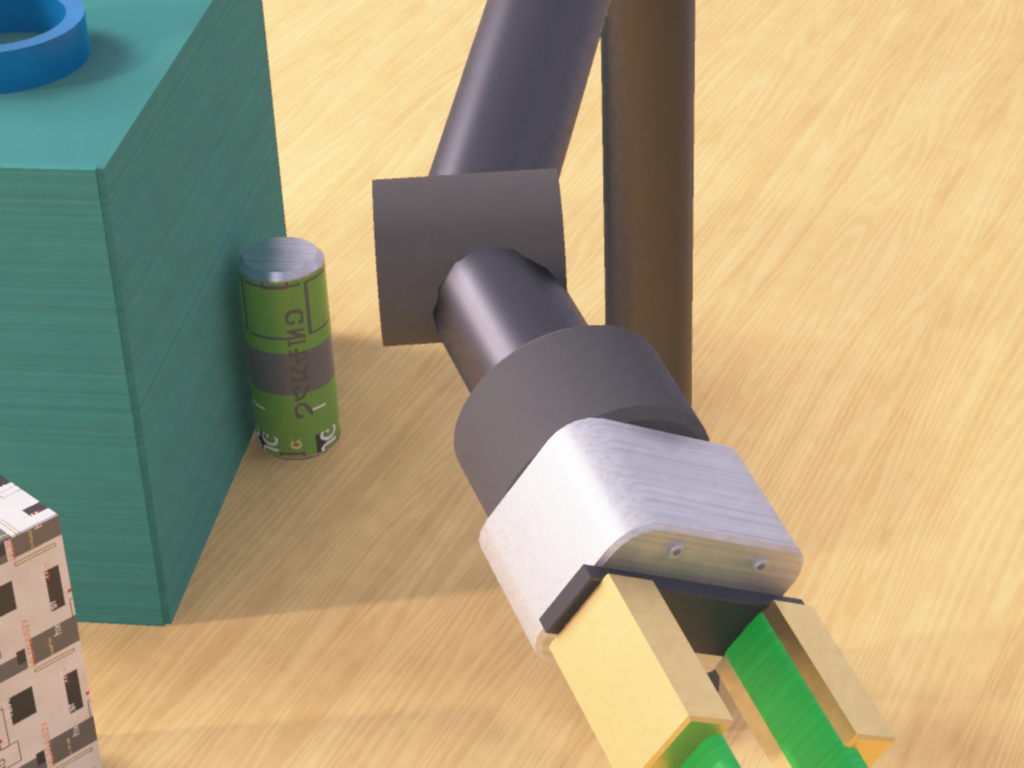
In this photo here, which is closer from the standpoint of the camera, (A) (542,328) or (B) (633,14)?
(A) (542,328)

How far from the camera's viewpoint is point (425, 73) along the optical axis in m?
1.924

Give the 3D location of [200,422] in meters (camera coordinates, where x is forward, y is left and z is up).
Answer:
(1.332, 0.182, -0.022)

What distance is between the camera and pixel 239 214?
140.0cm

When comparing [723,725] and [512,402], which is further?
[512,402]

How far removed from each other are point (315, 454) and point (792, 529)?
301 mm

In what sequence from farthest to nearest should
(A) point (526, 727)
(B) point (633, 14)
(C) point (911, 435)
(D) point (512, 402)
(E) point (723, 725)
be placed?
(C) point (911, 435)
(A) point (526, 727)
(B) point (633, 14)
(D) point (512, 402)
(E) point (723, 725)

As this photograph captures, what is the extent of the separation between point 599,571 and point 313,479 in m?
0.805

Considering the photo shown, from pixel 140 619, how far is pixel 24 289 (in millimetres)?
214

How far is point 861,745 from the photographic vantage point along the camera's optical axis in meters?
0.624

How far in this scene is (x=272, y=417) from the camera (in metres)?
1.408

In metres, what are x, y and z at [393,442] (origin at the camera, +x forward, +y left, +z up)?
(1.439, 0.075, -0.037)

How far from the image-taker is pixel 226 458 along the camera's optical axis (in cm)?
139.2

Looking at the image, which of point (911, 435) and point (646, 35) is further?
point (911, 435)

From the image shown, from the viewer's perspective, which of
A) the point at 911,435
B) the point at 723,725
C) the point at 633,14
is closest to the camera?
the point at 723,725

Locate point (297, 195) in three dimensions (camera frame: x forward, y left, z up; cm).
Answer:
(173.9, 16.3, 14.4)

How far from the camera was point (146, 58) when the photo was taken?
49.39 inches

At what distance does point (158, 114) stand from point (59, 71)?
0.060 metres

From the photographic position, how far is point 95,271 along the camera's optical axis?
116.8 cm

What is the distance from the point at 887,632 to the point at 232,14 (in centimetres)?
52.9

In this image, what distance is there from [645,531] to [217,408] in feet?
2.565

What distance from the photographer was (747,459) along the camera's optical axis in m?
1.407

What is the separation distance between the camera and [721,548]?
25.01 inches
